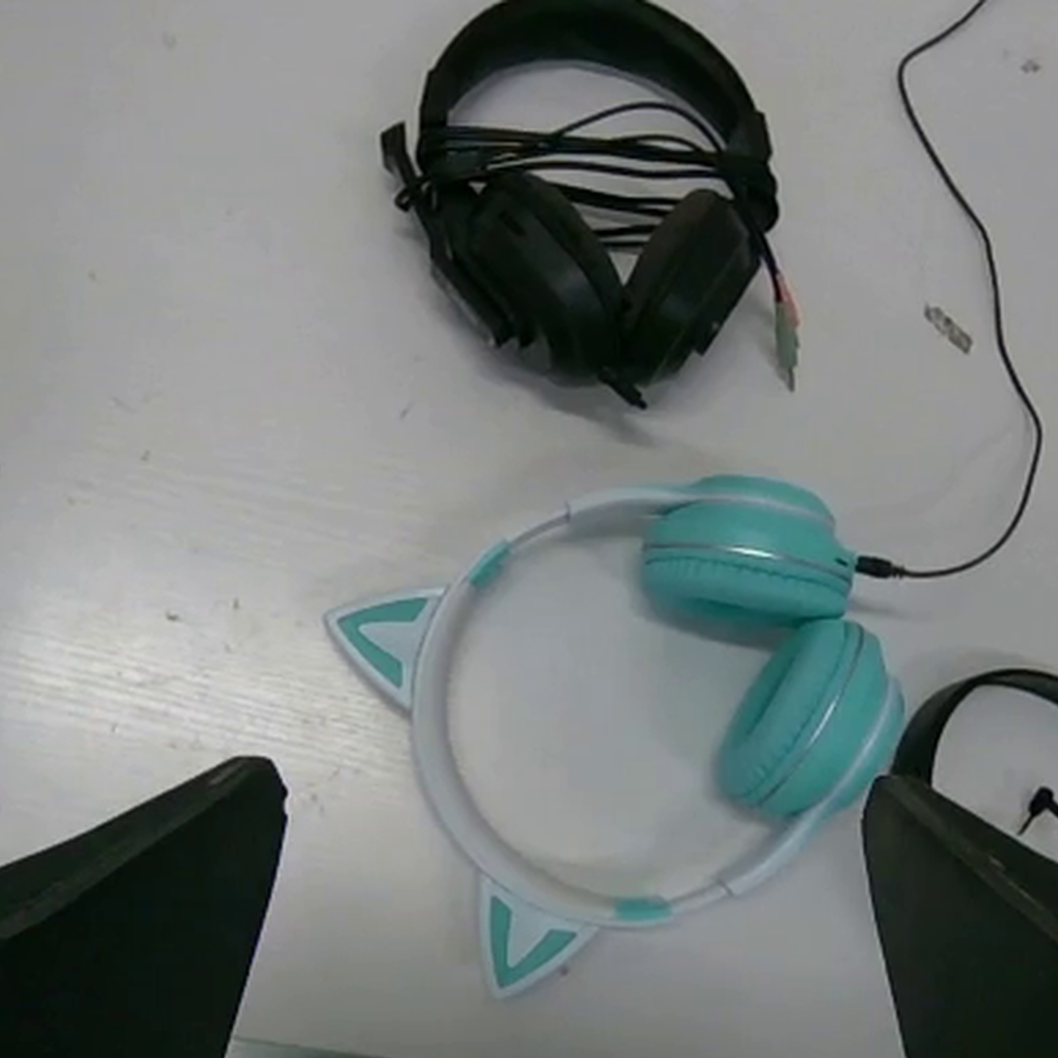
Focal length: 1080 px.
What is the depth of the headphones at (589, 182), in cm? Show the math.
True size ≈ 16.5 cm
Edge pixels: (436, 66), (742, 298)
Size in pixels = √((742 - 436)² + (298 - 66)²) = 384 px
Distance = focal length × true size / size in pixels = 1080 × 16.5 / 384 = 46.4 cm
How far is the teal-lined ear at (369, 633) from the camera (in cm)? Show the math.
True size ≈ 3.7 cm
Edge pixels: (328, 621), (418, 647)
Size in pixels = √((418 - 328)² + (647 - 621)²) = 94 px
Distance = focal length × true size / size in pixels = 1080 × 3.7 / 94 = 42.5 cm
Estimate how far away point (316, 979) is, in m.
0.44
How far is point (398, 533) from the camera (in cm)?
46.6
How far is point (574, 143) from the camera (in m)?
0.46
